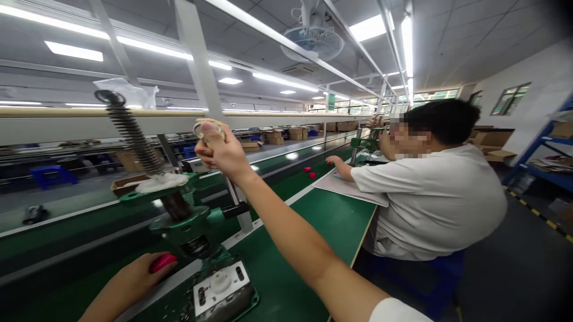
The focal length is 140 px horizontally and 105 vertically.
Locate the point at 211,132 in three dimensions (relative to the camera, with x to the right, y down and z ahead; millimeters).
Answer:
(-120, -61, 212)

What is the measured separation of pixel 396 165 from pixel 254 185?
0.59 metres

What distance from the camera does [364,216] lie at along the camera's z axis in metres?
0.56

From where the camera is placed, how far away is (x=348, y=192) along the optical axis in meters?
0.70

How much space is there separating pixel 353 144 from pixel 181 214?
1016 mm

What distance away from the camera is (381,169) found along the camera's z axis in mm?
591

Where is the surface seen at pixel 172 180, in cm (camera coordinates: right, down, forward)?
(-14.0, 2.8, 16.5)

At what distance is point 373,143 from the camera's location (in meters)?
0.88

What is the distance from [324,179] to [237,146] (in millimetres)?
720

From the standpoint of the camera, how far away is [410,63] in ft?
3.65

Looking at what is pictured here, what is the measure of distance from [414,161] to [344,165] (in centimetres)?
34.9

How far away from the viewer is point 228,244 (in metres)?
0.43

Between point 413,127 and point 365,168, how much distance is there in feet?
0.90

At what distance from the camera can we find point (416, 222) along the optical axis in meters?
0.57

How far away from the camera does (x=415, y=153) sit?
0.55 meters

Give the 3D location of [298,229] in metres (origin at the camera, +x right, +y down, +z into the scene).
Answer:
(0.014, 0.154, 0.241)

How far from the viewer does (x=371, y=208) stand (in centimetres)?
59.8
